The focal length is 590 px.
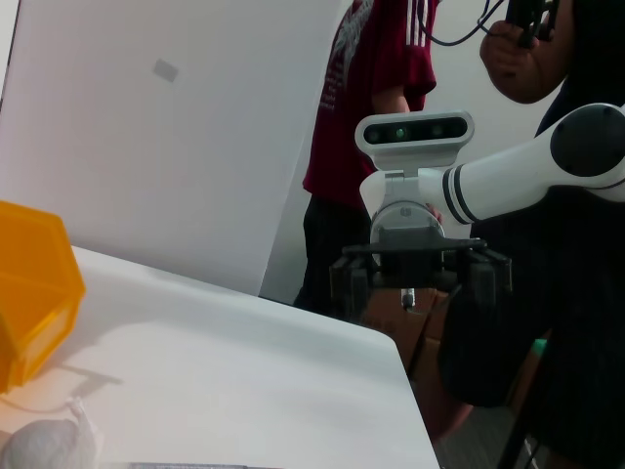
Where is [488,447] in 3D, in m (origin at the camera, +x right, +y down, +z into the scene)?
(0.638, 0.732, 2.094)

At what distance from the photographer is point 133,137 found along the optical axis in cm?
83.6

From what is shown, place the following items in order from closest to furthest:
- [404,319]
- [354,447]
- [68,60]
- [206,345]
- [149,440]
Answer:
[149,440], [354,447], [206,345], [68,60], [404,319]

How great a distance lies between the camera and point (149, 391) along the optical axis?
1.718 ft

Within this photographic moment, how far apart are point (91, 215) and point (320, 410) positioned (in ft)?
1.54

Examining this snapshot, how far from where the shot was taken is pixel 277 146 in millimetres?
855

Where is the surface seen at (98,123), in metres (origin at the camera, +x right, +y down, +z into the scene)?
(-0.287, -0.157, 0.828)

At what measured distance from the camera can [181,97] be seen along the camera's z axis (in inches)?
32.60

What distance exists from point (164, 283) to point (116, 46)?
0.33 m

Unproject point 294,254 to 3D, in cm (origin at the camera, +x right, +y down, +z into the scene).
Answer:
(-5.8, 8.8, 302.2)

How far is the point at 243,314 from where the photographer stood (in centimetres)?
76.0

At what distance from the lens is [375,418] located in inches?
23.52

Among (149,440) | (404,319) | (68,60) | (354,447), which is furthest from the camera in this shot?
(404,319)

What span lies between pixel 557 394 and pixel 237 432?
604 millimetres

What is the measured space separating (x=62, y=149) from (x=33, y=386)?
17.41 inches

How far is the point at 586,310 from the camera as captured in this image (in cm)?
88.1

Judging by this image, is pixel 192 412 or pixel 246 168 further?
pixel 246 168

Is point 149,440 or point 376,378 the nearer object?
point 149,440

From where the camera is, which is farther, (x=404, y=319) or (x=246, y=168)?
(x=404, y=319)

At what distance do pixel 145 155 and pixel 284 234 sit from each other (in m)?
2.15

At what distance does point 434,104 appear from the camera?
9.238 feet

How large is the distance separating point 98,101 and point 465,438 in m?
1.78

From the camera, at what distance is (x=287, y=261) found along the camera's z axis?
119.20 inches
